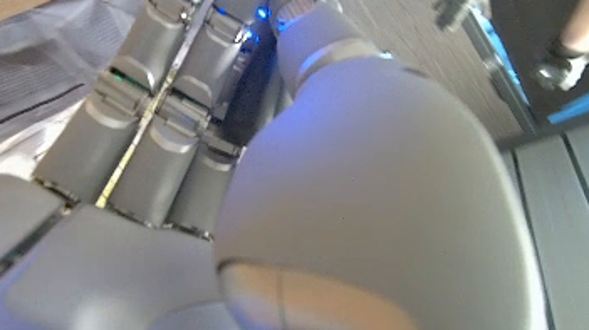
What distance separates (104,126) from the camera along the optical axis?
0.315ft

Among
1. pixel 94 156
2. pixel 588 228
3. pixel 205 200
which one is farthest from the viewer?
pixel 588 228

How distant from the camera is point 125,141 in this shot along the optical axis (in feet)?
0.33

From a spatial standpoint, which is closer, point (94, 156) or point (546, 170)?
point (94, 156)

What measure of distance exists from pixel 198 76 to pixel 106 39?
2.430 ft

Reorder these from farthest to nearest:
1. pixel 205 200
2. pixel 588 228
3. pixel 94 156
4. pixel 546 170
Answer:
pixel 546 170 > pixel 588 228 > pixel 205 200 > pixel 94 156

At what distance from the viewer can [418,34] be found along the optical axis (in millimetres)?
1885

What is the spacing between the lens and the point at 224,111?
0.12 m

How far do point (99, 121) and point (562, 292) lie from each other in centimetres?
167.3

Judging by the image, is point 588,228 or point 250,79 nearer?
point 250,79

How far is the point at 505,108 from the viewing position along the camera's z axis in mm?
1981

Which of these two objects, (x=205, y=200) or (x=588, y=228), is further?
(x=588, y=228)

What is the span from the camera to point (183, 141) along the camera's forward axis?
109 millimetres

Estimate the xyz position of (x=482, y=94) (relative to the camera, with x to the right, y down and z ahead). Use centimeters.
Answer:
(85.7, -31.7, 197.4)

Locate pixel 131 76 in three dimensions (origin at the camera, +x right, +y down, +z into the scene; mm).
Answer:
(-50, -25, 105)

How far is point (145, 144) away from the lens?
104 mm

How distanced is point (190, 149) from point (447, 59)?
200.2 centimetres

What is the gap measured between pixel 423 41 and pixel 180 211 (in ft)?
6.48

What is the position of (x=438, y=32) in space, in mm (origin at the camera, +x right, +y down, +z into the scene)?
(638, -570, 1861)

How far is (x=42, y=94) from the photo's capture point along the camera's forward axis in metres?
0.55

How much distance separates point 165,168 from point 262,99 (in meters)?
0.04

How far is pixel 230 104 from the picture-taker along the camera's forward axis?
0.399ft

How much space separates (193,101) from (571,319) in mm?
1593
